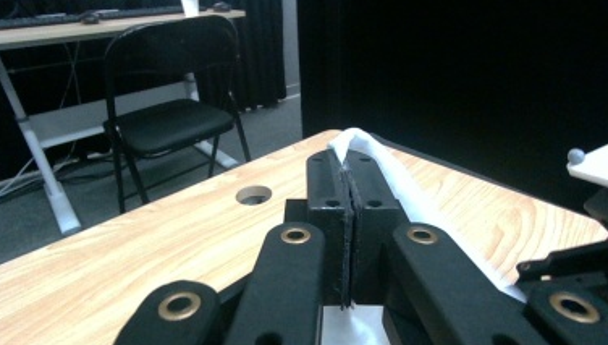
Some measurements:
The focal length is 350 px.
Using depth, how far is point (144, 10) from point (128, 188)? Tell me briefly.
About 0.82 m apart.
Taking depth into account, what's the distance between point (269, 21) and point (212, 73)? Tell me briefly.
Estimated: 0.55 m.
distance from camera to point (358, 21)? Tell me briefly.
Approximately 1.27 m.
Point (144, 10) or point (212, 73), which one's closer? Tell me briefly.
I'd say point (144, 10).
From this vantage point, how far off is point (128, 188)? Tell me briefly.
Around 1.62 m.
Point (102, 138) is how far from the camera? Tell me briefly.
Close to 1.90 m.
